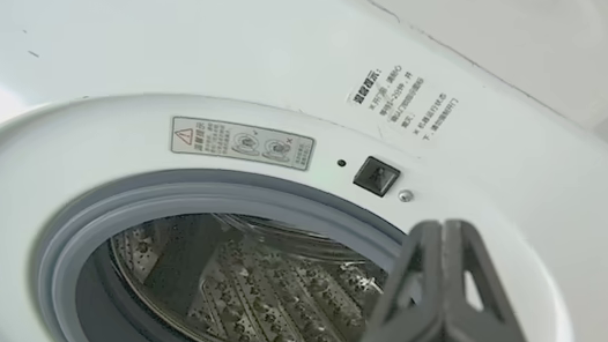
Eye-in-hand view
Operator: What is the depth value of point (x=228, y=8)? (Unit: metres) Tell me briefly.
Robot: Approximately 0.284 m.
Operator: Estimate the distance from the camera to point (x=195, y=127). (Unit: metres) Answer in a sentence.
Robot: The depth is 0.354 m.
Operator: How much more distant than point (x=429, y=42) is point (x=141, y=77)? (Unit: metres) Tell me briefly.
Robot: About 0.047 m.
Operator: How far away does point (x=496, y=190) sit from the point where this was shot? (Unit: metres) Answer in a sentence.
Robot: Point (x=496, y=190) sits about 0.311 m away.
